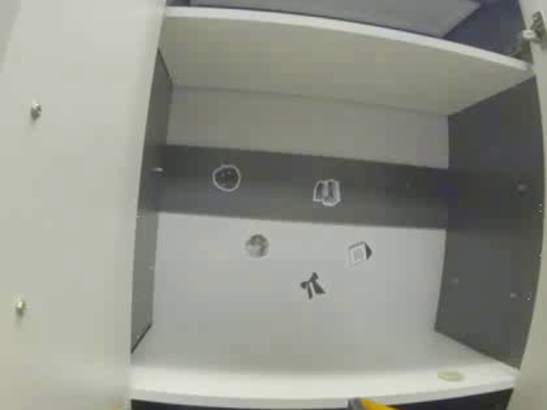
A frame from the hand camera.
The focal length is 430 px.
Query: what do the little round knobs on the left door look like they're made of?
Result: They look like shiny metal.
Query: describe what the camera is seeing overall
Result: The view looks into an open white cabinet with dark grey side walls and a shelf across the upper part. Several small sticker-like pictures, including one shaped like a bow, are on the white back and the dark strip running across it. A pale oval item sits near the lower right, and a bit of something yellow-orange pokes in at the bottom edge.
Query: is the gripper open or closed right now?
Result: Can't tell from this view
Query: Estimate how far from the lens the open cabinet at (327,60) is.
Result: 51.1 centimeters
